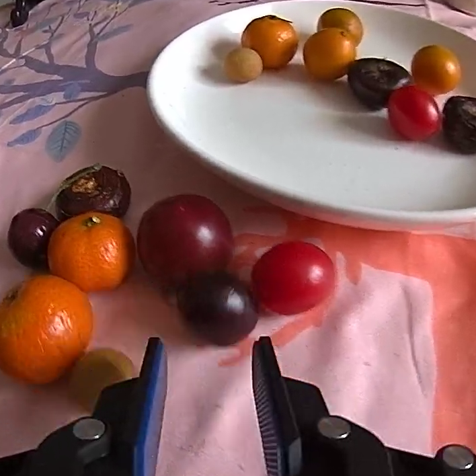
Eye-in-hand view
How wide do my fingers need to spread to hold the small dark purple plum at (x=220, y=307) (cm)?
3 centimetres

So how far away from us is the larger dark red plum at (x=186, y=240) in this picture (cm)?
16 centimetres

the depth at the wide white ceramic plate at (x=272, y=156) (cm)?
22 centimetres

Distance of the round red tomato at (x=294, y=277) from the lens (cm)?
15 centimetres

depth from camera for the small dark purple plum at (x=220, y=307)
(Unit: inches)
6 inches

